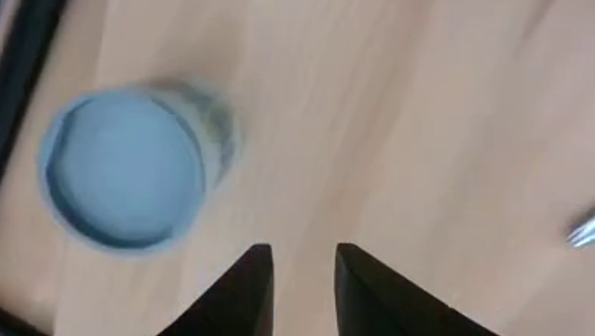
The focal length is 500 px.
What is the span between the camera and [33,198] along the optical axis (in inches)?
12.80

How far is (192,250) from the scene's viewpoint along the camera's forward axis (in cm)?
27.4

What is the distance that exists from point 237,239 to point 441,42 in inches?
5.59

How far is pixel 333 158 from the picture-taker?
0.255m

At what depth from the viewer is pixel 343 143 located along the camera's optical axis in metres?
0.252

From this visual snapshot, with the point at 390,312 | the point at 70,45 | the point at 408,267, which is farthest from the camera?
the point at 70,45

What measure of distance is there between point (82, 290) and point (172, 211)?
5.59 inches

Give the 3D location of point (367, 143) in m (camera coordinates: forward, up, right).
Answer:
(0.252, 0.012, 0.034)

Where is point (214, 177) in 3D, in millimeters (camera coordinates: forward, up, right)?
(200, -4, -34)

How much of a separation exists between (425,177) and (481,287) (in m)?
0.106

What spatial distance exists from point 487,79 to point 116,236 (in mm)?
179

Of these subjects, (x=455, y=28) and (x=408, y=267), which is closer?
(x=455, y=28)

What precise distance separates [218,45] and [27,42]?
125 millimetres

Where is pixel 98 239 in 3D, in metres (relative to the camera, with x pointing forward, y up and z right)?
(0.188, -0.028, -0.078)

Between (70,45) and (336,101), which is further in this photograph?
(70,45)

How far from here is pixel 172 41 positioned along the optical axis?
24.7 cm

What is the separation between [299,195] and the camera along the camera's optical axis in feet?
0.857

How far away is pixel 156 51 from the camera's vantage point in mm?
249

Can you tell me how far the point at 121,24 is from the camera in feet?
0.807

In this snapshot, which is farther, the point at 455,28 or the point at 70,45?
the point at 70,45

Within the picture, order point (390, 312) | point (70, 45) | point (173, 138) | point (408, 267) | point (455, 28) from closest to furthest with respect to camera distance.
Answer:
point (390, 312), point (173, 138), point (455, 28), point (408, 267), point (70, 45)

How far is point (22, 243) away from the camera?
0.335 metres

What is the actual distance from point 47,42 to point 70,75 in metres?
0.023
